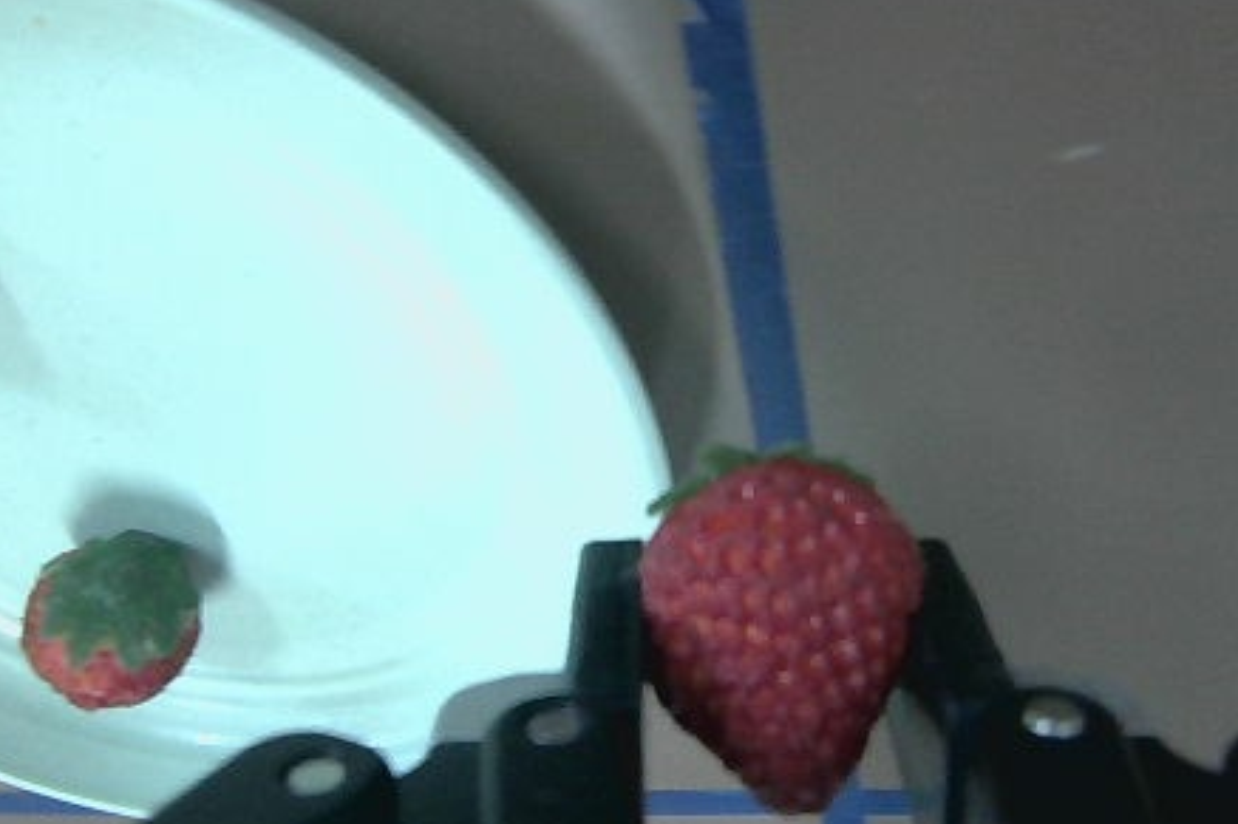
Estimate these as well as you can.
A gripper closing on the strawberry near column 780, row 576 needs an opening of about 2.7 cm.
